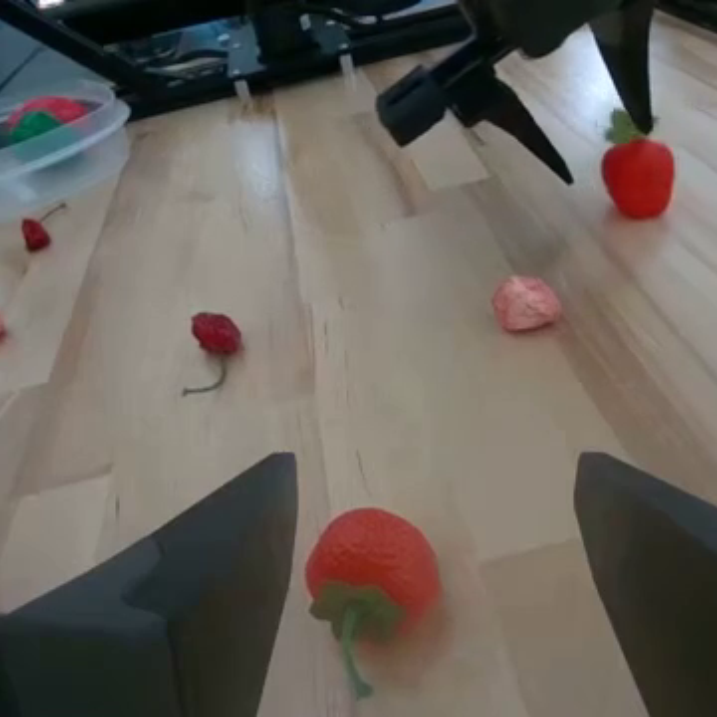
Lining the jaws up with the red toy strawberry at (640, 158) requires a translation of 12.3 cm to the right and 3.8 cm up.
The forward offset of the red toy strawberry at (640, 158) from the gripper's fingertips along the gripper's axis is 25.6 cm.
